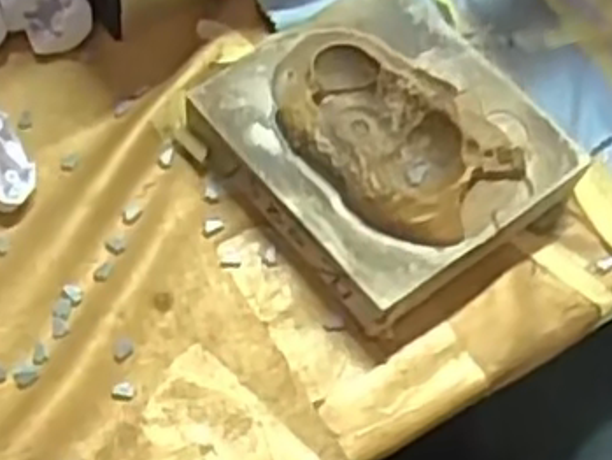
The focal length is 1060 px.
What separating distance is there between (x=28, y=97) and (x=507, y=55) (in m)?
0.203

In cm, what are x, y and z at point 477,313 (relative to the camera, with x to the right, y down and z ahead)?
(6.3, 3.2, 40.9)

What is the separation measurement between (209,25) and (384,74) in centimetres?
8.2

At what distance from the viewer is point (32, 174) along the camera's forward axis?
16.07 inches

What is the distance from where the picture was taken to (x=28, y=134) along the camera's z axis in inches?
16.73

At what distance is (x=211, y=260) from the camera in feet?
1.333

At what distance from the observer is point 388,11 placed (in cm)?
44.1

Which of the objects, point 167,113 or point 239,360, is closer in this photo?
point 239,360

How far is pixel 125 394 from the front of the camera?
374mm

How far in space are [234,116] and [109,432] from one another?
130mm

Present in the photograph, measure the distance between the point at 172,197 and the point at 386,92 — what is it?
0.092m

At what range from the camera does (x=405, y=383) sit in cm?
38.9

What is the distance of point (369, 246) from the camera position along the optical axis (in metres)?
0.387

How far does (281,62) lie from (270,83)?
0.037 feet

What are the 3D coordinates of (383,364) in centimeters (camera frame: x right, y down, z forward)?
(2.8, 4.9, 39.3)

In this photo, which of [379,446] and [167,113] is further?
[167,113]

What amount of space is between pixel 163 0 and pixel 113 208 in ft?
0.327

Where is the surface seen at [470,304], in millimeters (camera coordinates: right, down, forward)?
(61, 28, 409)

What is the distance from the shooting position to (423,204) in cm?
39.2

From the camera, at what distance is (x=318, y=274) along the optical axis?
40.0 centimetres
